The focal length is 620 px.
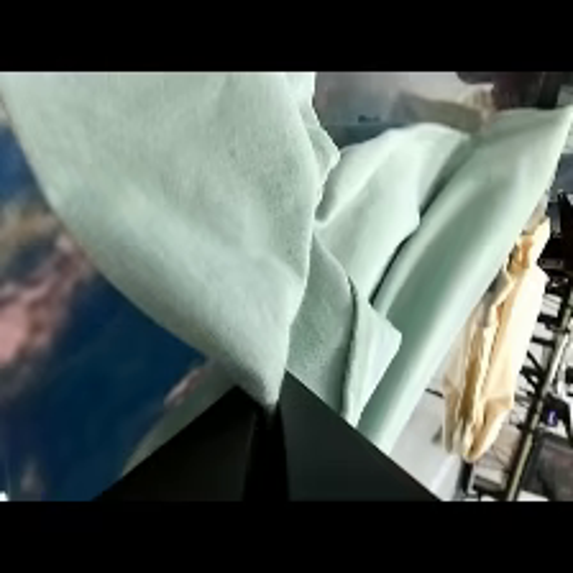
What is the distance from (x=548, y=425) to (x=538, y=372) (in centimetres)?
26.1

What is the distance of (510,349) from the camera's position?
79.4cm

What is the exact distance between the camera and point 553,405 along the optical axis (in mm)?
2571

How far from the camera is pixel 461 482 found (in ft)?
3.461

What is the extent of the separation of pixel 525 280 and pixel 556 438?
238.3 cm

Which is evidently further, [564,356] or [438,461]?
[564,356]

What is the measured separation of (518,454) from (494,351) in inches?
89.94

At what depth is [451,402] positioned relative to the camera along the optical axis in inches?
30.71

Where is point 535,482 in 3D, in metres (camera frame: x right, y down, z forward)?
(1.300, 0.899, 2.970)

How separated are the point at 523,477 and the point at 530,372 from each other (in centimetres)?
66.0

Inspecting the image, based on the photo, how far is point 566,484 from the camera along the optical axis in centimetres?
287.3

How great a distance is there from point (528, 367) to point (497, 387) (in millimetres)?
1945

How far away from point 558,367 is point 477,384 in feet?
6.596

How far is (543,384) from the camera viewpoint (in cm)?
254.3

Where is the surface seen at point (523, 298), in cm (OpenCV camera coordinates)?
(31.4, 0.2, 75.3)

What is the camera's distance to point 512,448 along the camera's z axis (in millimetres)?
2798

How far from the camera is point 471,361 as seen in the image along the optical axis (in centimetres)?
76.3

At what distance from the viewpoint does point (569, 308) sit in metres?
2.387

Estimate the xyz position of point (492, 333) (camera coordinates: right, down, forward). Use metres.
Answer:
(0.277, 0.046, 0.756)
